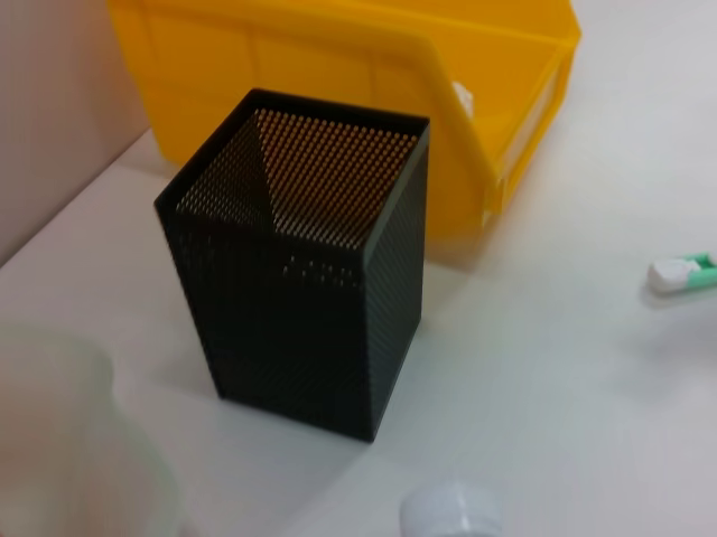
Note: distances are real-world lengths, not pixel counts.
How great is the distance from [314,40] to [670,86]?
0.879 ft

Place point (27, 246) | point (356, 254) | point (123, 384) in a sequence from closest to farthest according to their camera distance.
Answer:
point (356, 254)
point (123, 384)
point (27, 246)

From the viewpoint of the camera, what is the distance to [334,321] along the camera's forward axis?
0.22 meters

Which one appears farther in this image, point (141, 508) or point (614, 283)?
point (614, 283)

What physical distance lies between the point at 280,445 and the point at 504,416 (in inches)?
3.59

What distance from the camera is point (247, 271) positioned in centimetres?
21.9

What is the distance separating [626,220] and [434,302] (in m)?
0.12

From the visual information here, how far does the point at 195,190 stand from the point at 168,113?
0.510 feet

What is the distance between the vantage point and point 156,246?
360mm

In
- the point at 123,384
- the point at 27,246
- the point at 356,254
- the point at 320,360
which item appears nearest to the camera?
the point at 356,254

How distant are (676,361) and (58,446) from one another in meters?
0.25

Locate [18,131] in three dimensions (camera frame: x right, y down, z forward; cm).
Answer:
(-16.7, -7.1, 34.7)

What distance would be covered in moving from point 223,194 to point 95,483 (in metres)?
0.11

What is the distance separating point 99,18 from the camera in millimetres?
376

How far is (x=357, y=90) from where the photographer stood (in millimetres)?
297

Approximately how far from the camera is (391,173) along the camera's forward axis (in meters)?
0.26

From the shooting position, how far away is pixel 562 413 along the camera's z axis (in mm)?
278

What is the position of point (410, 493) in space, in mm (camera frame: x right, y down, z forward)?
(22, 84, 257)

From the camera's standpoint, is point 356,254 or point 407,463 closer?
point 356,254

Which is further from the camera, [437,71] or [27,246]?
[27,246]

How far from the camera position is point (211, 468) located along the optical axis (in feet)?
0.88

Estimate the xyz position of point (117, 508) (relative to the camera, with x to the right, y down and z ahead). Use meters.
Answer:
(-0.076, 0.077, 0.223)

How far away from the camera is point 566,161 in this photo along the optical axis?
1.289 feet
